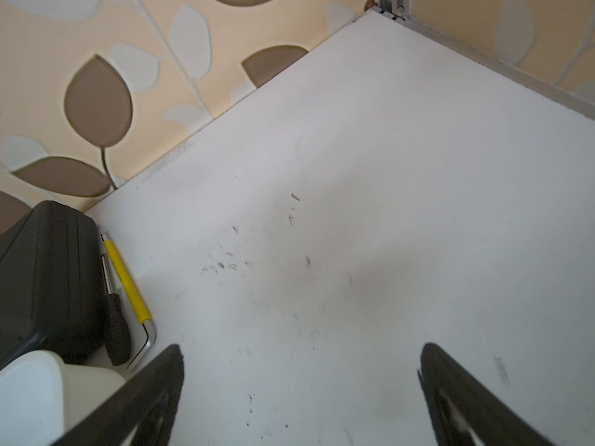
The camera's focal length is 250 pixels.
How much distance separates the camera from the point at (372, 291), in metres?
Around 0.191 m.
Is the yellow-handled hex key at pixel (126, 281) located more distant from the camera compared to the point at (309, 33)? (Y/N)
N.
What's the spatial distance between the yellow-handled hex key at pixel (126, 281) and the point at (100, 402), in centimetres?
Around 12.2 cm.
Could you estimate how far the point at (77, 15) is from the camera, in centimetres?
Around 26.4 cm.
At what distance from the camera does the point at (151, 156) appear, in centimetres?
Around 39.3 cm.
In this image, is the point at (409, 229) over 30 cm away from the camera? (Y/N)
N.
